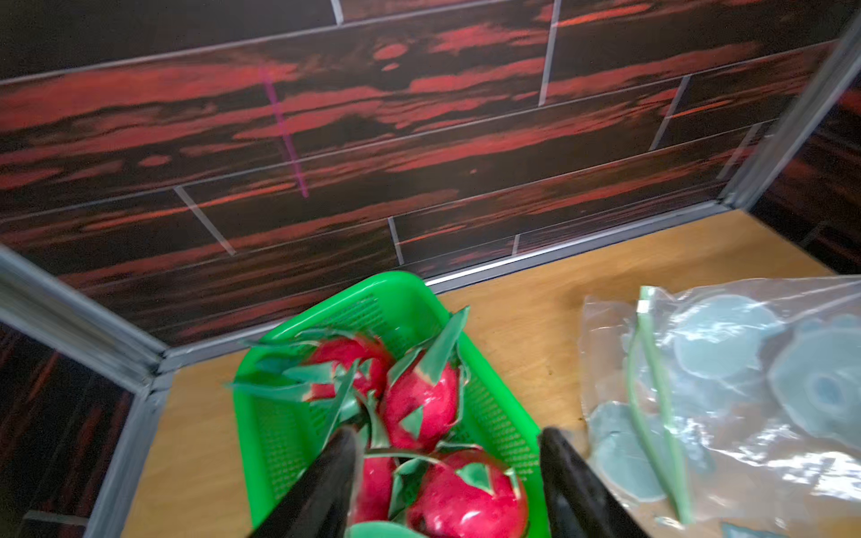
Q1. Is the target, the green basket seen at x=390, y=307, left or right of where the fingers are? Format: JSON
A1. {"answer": "left"}

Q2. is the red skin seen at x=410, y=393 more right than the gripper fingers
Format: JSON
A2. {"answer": false}

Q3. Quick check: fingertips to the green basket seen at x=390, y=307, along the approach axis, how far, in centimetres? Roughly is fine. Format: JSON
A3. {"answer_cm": 31}

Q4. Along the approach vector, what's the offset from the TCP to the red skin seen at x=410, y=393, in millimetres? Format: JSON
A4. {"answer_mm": 178}

